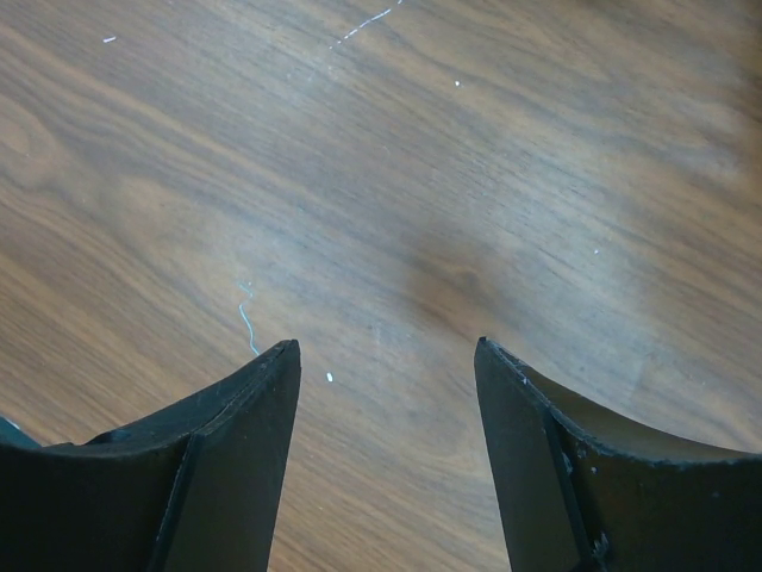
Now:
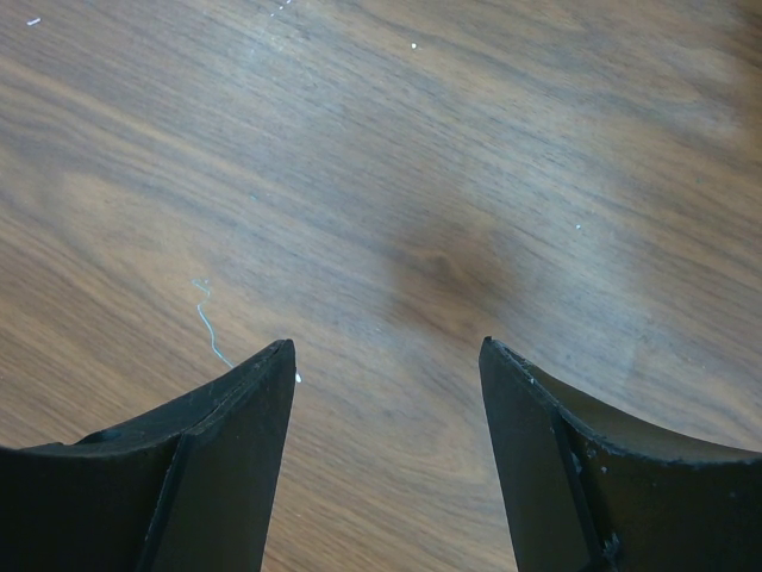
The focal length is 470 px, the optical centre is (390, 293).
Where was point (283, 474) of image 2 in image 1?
[306, 470]
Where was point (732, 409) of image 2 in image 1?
[728, 423]
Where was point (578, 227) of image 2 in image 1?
[596, 252]
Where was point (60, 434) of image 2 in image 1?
[94, 421]
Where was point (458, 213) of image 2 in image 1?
[489, 234]
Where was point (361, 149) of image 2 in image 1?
[403, 171]
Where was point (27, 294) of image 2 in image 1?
[77, 287]
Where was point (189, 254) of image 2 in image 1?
[236, 257]
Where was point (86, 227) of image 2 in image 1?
[139, 227]
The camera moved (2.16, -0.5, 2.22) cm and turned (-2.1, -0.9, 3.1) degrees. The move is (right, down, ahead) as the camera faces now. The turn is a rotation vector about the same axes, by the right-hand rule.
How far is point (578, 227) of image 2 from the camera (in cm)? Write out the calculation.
Same point in image 1: (596, 252)
Lens distortion: small
Corrected for the turn = (596, 252) rotated by (2.1, 0.9, -3.1) degrees = (603, 223)
Shift in x = 603 − 578 = 25 px
Pixels from centre = 603 − 390 = 213 px
Depth = (focal length × move right − pixels from centre × move ahead) ÷ shift = (470 × 2.16 − 213 × 2.22) ÷ 25 = (1015.2 − 472.86) ÷ 25 = 542.34 ÷ 25 = 21.7 cm
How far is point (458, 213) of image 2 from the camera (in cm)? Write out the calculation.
Same point in image 1: (489, 234)
Lens distortion: small
Corrected for the turn = (489, 234) rotated by (2.1, 0.9, -3.1) degrees = (493, 211)
Shift in x = 493 − 458 = 35 px
Pixels from centre = 493 − 390 = 103 px
Depth = (focal length × move right − pixels from centre × move ahead) ÷ shift = (470 × 2.16 − 103 × 2.22) ÷ 35 = (1015.2 − 228.66) ÷ 35 = 786.54 ÷ 35 = 22.5 cm
